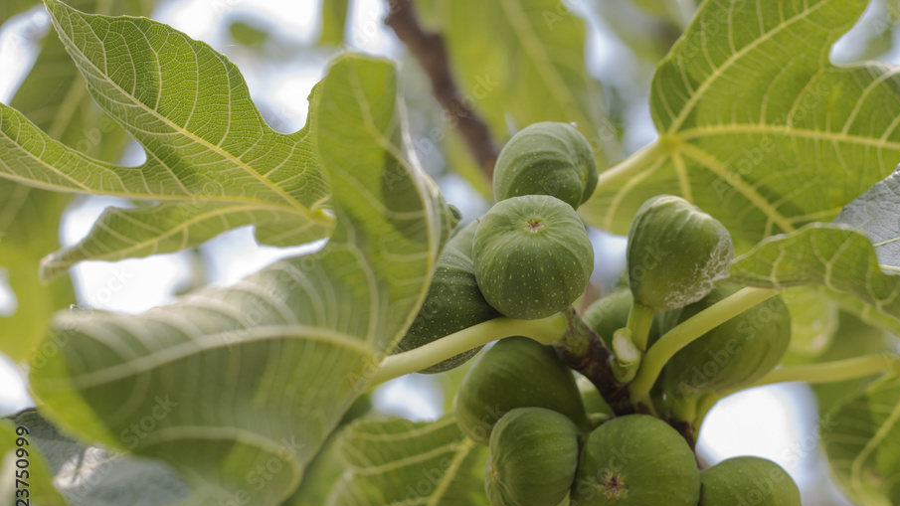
### Measure the width of the green stalk located at (468, 343) from the image. (Unit: millimetres)
6 mm.

### Roughly how long would you say the fig with speckled skin located at (450, 302) is in millimetres?
44 mm.

